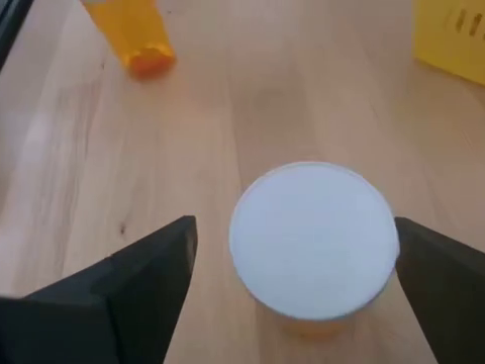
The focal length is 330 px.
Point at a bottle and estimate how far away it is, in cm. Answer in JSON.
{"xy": [127, 19], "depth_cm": 20.2}
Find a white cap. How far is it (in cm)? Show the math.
Position in the image: (313, 236)
Edge pixels: (234, 261), (393, 221)
Span in pixels = √((393 − 234)² + (261 − 221)²) = 164 px
True span ≈ 4.6 cm
Depth = focal length × true span / span in pixels = 330 × 4.6 / 164 = 9.3 cm
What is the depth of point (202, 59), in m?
0.242
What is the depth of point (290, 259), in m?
0.088
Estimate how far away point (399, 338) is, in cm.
13.3
